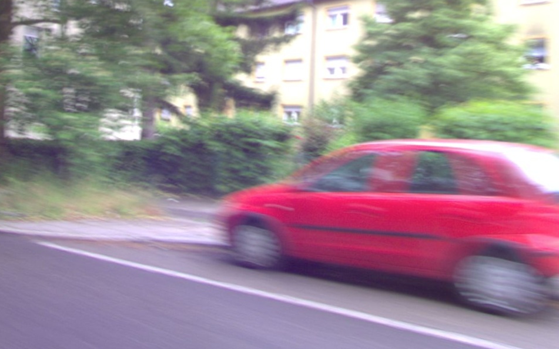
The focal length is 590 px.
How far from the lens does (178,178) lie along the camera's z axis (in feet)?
52.5

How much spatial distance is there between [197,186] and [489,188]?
12.5 meters

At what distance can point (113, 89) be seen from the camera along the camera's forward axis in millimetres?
9275

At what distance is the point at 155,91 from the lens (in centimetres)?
1141

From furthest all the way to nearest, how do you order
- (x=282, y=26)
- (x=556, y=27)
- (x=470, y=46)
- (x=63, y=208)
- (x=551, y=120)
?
(x=556, y=27), (x=282, y=26), (x=470, y=46), (x=551, y=120), (x=63, y=208)

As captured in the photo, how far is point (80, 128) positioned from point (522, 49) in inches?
481

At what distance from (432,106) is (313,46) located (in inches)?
754

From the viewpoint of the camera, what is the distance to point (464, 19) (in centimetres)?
1561

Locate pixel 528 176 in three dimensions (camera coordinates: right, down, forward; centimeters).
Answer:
(197, 0, 498)

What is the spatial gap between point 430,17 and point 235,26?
6.29 m

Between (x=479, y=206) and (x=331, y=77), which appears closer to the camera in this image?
(x=479, y=206)

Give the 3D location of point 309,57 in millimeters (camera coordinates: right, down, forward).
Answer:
(1729, -6783, 34849)

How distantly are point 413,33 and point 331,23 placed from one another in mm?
19138

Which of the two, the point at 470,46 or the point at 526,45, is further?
the point at 526,45

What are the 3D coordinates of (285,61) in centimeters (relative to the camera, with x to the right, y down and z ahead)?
(34, -685, 3635)

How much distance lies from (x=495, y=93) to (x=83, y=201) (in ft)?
30.8

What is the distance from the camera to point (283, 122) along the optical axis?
1542 centimetres

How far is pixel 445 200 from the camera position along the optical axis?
5.26 meters

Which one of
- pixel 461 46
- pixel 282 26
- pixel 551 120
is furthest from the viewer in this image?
pixel 282 26

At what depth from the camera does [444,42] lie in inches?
673

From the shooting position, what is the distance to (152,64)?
9363 mm

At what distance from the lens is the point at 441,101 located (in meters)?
14.8

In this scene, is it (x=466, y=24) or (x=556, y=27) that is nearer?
(x=466, y=24)
